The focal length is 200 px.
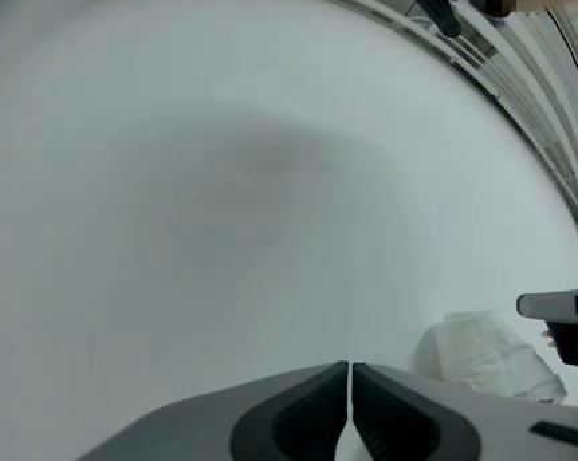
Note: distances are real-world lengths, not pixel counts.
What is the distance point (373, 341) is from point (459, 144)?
470mm

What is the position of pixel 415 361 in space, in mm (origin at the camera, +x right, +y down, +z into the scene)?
(115, 124, 141)

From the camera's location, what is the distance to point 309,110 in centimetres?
24.8

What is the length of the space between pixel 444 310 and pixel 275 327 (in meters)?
0.18

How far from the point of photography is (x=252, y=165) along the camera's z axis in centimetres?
19.5

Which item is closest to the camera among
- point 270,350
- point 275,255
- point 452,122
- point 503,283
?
point 270,350

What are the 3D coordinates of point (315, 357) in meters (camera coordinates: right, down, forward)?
(0.016, 0.095, 0.134)

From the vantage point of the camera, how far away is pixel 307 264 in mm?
166

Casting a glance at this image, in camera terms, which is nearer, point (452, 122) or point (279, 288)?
point (279, 288)

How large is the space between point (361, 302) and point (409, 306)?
57 millimetres

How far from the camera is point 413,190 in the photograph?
9.08 inches

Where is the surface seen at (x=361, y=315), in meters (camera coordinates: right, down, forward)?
(0.060, 0.073, 0.154)

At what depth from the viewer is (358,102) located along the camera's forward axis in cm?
28.8

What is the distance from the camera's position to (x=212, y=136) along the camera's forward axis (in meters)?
0.20

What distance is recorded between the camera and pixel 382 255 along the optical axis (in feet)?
0.60

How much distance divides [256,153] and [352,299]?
0.16m

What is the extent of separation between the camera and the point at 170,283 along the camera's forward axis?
0.14 m

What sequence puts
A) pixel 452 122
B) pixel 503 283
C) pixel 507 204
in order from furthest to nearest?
pixel 452 122, pixel 507 204, pixel 503 283

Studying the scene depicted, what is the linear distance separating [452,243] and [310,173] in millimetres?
204

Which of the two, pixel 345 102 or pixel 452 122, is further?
pixel 452 122

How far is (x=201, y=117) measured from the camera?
0.687 ft

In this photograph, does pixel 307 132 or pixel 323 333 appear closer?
pixel 323 333

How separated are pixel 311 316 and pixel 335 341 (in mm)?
28
